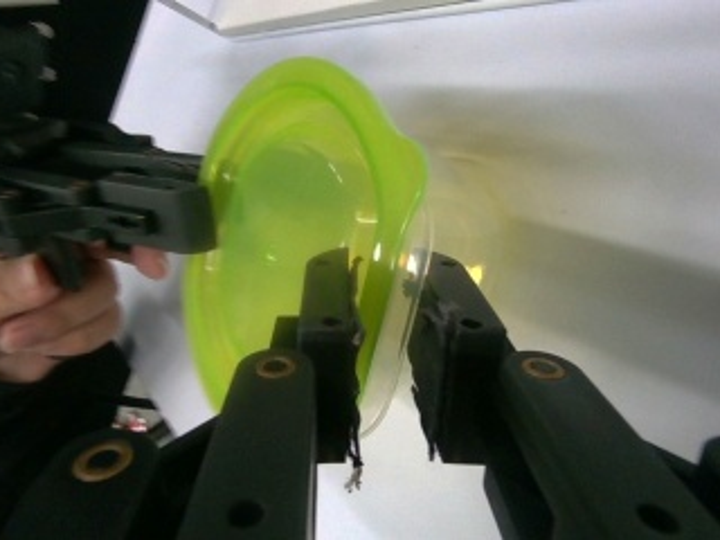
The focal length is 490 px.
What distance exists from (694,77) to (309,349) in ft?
0.401

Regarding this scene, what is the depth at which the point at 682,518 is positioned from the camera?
0.047 m

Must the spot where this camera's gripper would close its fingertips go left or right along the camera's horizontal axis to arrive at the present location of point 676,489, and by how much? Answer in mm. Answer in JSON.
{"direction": "right", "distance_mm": 28}

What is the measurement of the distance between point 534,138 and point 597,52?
29 mm

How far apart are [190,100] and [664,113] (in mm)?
322

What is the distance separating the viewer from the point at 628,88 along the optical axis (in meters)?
0.138

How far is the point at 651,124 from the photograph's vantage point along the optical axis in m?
0.132

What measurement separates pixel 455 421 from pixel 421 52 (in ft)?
0.539

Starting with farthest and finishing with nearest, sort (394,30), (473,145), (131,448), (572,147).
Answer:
(394,30) > (473,145) > (572,147) > (131,448)

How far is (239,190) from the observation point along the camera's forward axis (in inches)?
6.27

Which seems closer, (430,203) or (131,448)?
(131,448)

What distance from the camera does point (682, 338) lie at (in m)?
0.118

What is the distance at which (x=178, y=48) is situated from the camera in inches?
15.70

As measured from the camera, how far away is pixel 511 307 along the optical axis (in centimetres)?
14.9

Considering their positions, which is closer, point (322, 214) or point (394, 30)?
point (322, 214)

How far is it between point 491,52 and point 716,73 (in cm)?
7.0

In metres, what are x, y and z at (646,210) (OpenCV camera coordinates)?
(0.073, -0.015, 0.129)

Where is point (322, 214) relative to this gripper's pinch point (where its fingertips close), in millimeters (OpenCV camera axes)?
(-12, -21, 13)

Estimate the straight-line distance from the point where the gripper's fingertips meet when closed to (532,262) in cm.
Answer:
6.1

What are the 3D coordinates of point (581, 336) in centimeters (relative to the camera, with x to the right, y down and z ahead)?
(5.9, 1.8, 13.4)

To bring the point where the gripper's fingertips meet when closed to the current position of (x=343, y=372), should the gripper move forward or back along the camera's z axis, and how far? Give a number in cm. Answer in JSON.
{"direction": "back", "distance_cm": 3.9}

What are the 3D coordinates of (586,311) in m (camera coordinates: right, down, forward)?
(0.060, 0.011, 0.134)

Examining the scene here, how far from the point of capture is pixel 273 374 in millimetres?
67

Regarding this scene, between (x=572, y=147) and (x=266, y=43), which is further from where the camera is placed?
(x=266, y=43)

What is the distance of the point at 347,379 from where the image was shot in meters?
0.075

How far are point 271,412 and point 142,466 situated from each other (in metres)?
0.015

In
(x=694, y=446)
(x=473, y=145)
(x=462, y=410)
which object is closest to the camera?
(x=462, y=410)
